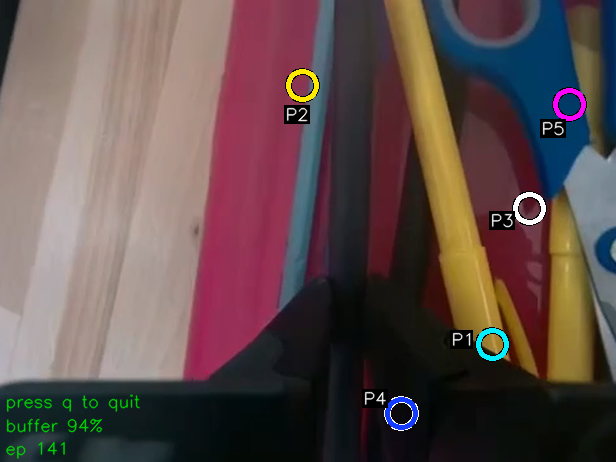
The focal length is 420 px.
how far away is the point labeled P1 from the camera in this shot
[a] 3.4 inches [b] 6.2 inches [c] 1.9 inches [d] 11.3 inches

[a]

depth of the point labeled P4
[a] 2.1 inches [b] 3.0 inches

[b]

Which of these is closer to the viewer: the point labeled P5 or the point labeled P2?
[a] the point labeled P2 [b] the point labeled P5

[b]

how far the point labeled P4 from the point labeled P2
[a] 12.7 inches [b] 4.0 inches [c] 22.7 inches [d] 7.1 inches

[b]

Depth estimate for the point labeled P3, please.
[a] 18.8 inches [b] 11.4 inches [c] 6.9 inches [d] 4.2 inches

[d]

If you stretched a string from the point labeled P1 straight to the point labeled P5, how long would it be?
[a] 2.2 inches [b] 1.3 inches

[a]

